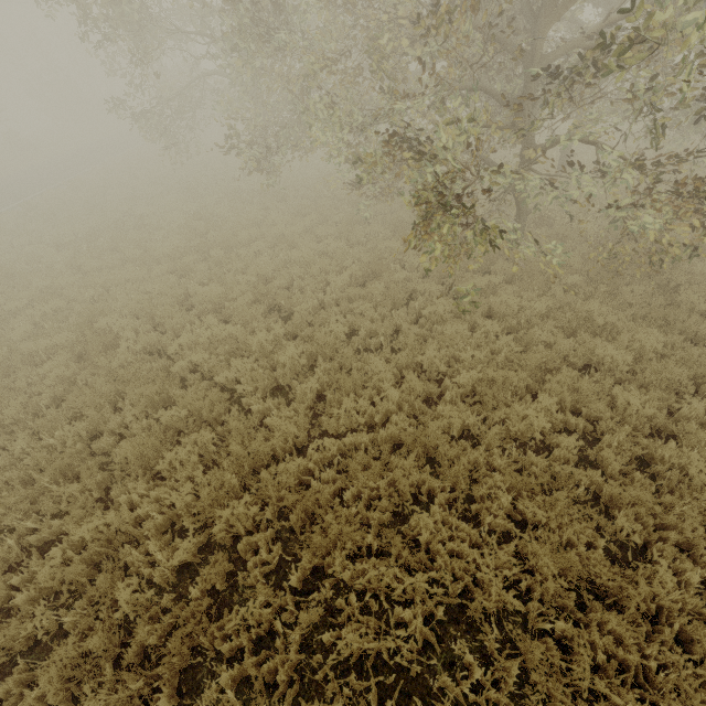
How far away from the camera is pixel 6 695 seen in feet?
13.1

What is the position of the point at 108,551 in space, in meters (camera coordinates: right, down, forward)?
(-3.49, 2.83, 5.05)

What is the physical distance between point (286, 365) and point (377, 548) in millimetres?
3964

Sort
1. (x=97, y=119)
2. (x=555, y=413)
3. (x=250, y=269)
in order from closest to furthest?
(x=555, y=413)
(x=250, y=269)
(x=97, y=119)

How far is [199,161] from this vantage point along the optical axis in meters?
21.3

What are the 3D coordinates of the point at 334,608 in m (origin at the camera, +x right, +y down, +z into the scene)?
(-0.22, 3.15, 4.36)

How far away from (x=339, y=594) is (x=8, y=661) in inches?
163

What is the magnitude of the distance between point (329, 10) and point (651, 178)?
28.2 ft

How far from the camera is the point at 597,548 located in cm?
437

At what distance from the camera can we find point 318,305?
29.3ft

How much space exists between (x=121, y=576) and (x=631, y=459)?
24.4 ft

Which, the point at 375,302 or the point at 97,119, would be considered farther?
the point at 97,119

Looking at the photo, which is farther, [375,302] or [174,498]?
[375,302]

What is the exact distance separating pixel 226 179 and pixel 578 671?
2004 centimetres

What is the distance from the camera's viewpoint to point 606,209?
604 cm

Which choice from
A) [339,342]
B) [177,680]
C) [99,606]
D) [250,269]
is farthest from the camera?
[250,269]

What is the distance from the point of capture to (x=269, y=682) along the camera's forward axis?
3.86m

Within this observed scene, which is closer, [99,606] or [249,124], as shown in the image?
[99,606]

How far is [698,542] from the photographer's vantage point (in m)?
4.16

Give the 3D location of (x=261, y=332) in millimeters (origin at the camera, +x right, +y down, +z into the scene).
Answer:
(-1986, -445, 7703)

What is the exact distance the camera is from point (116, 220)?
15.4 meters

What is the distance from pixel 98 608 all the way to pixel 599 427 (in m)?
7.59

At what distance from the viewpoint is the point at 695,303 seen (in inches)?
268
